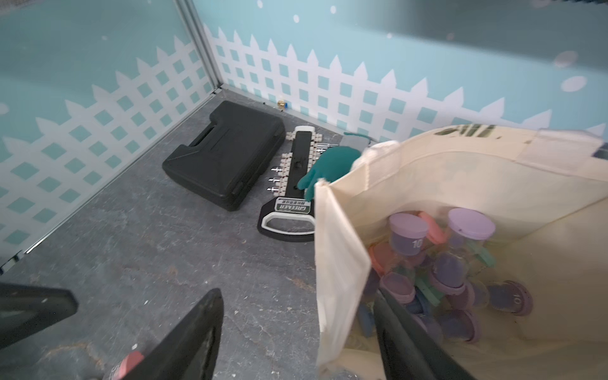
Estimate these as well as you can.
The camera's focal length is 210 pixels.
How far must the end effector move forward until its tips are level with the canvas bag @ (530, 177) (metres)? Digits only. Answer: 0.124
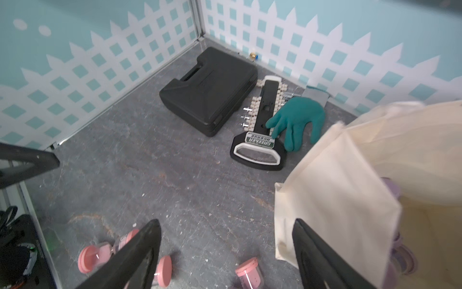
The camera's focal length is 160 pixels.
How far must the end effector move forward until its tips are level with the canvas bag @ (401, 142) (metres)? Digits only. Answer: 0.103
